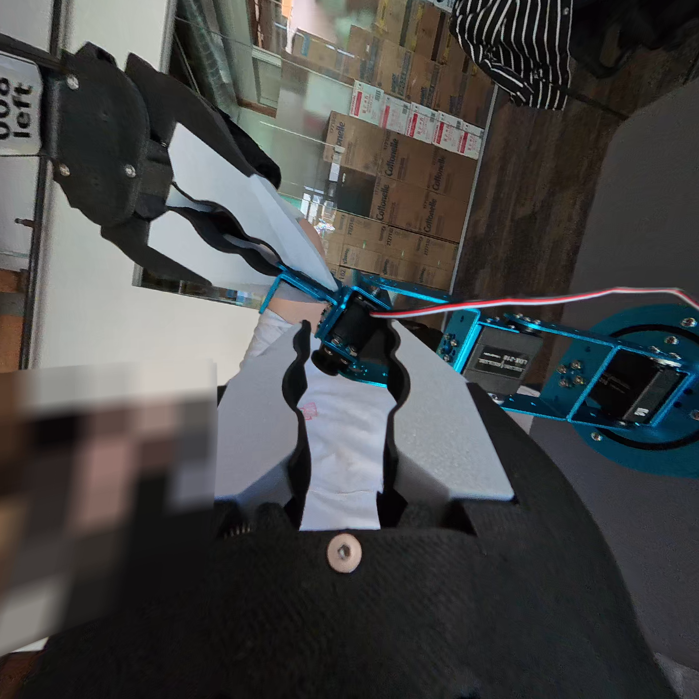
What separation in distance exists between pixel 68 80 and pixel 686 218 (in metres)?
0.448

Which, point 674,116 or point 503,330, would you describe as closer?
point 503,330

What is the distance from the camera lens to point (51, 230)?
1.869m

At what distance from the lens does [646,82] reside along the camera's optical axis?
1307mm

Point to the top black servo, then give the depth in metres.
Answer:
(346,336), 0.151 metres

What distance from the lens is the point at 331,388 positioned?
17.92 inches

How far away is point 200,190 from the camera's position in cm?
14.1

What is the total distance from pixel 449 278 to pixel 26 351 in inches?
121.68

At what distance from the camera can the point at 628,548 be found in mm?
262

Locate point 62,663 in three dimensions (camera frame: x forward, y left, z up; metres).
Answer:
(0.042, 0.041, -0.045)

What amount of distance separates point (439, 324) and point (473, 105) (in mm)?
1823

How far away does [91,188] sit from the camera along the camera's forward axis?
15.1cm

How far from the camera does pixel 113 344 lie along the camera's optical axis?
6.716 feet

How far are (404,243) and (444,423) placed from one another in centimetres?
261.3

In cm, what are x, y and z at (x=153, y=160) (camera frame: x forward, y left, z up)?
(14.4, 9.7, 9.3)

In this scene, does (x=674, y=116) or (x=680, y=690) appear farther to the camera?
(x=674, y=116)

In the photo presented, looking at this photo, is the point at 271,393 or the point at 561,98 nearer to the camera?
the point at 271,393

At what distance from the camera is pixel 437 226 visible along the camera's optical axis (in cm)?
251.4
